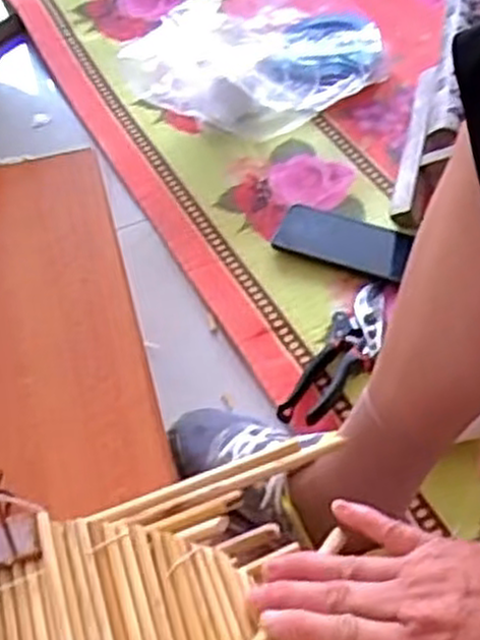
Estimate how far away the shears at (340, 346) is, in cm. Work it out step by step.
Opposite edges: (386, 286), (305, 421)
True size parallel to the image plane ~ 16.0 cm
Apparent size = sqrt((386 - 305)**2 + (421 - 286)**2) = 157 px
Focal length ~ 780 px
Depth = focal length * true size / apparent size = 780 * 16.0 / 157 = 79.5 cm
